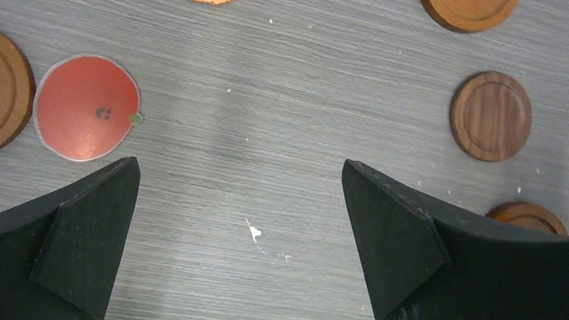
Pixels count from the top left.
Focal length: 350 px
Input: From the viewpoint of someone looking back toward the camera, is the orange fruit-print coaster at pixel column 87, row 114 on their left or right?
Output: Right
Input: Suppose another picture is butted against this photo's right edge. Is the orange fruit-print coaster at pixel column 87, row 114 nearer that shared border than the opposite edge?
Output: No
